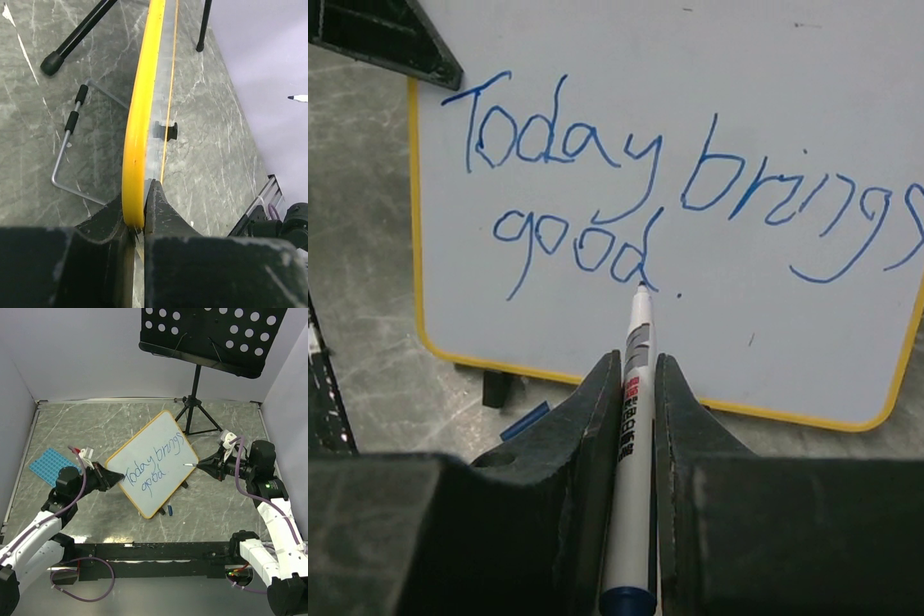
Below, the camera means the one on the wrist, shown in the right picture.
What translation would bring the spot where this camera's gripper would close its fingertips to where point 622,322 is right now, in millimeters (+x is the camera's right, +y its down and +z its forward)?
(-2, -8, 207)

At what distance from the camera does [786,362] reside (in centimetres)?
33.5

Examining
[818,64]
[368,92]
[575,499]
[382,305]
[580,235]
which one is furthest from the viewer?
[368,92]

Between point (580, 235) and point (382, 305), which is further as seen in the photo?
point (382, 305)

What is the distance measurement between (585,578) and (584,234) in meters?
0.286

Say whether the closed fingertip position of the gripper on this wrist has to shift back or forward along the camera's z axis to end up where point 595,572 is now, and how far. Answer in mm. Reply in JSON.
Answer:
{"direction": "back", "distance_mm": 59}

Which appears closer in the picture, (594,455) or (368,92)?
(594,455)

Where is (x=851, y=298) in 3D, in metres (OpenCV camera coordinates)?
(0.153, -0.006, 0.316)

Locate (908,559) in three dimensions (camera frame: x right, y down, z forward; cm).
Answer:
(1.7, 1.5, 2.9)

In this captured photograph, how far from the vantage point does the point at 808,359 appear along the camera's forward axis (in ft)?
1.088

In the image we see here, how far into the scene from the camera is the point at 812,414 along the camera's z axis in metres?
0.338

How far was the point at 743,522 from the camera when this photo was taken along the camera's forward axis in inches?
1.21

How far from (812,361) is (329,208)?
45.9cm

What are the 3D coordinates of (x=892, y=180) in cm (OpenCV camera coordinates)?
(16.2, -7.5, 28.1)

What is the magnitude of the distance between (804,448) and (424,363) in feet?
0.996

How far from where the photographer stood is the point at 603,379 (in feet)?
0.412

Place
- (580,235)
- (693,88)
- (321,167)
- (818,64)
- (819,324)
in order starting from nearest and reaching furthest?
(818,64) → (693,88) → (819,324) → (580,235) → (321,167)

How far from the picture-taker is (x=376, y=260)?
0.470 m

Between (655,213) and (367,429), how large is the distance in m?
0.276

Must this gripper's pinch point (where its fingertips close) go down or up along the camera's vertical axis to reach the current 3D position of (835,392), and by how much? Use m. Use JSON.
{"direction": "down", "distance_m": 0.040}

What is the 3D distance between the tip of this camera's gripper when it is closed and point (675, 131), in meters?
0.208

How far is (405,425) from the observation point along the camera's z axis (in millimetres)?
401

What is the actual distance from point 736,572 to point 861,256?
0.315 meters

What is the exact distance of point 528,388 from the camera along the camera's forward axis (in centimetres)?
40.4

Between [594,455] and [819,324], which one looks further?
[819,324]

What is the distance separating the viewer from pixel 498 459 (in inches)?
3.07

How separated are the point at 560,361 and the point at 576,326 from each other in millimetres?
29
